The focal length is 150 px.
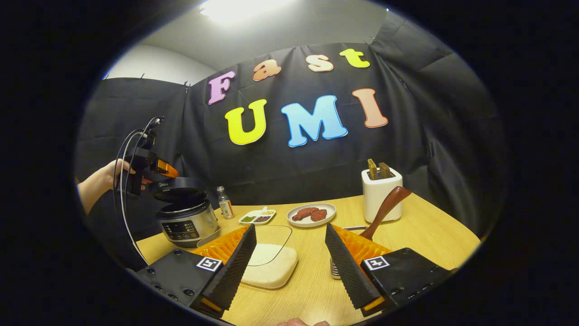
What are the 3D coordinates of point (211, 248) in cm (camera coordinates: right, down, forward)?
(-6.2, 7.3, 8.3)

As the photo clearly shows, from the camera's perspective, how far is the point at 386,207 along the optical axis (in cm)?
17.7

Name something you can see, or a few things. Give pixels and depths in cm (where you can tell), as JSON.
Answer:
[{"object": "bench", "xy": [434, 237]}, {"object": "white chopstick holder", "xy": [381, 199]}, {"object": "rice cooker", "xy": [186, 217], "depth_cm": 35.2}]

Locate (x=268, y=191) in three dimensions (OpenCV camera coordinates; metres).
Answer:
(-0.129, 0.167, 0.831)

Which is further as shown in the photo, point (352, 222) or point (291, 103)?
point (291, 103)

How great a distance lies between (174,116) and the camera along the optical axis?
0.85 meters

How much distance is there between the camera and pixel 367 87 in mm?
694

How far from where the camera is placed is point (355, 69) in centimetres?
70.5

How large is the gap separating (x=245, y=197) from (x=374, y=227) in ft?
2.65

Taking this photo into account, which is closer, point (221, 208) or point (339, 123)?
point (221, 208)

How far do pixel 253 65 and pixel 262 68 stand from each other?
3.79 inches

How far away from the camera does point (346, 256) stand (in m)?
0.08

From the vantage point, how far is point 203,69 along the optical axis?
1.32 metres

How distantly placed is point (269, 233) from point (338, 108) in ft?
2.53

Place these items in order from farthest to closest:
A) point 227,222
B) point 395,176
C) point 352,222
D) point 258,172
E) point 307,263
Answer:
1. point 258,172
2. point 227,222
3. point 352,222
4. point 395,176
5. point 307,263

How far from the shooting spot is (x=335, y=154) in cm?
74.5

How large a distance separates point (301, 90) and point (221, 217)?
0.95 metres

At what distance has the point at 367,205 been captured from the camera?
0.37 m
